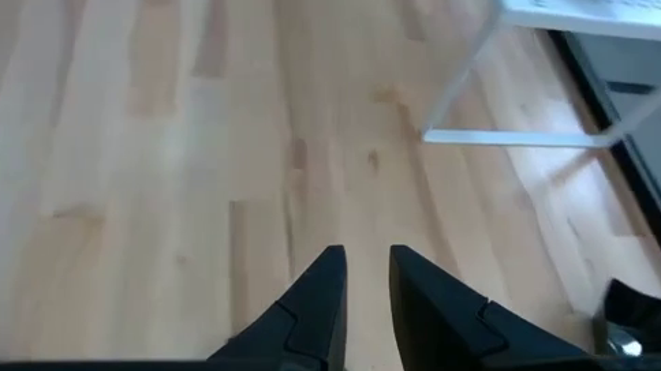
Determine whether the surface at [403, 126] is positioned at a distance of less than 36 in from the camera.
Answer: Yes.
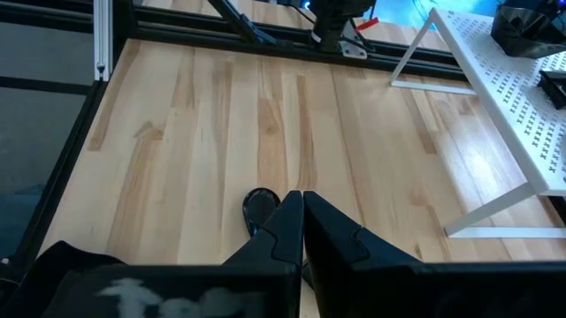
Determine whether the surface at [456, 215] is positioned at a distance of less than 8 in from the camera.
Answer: No.
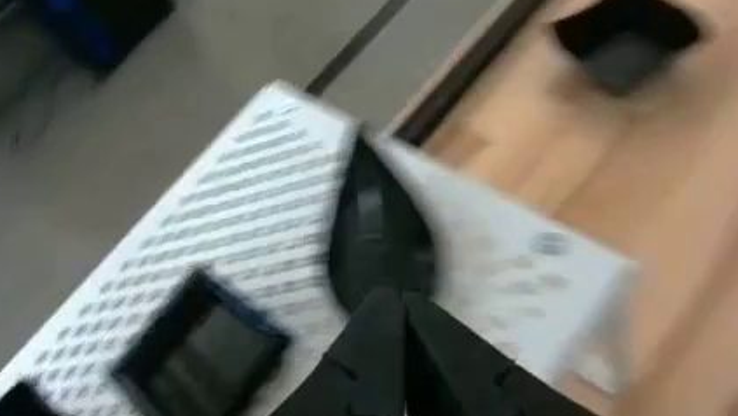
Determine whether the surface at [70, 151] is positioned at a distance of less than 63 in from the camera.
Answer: No.
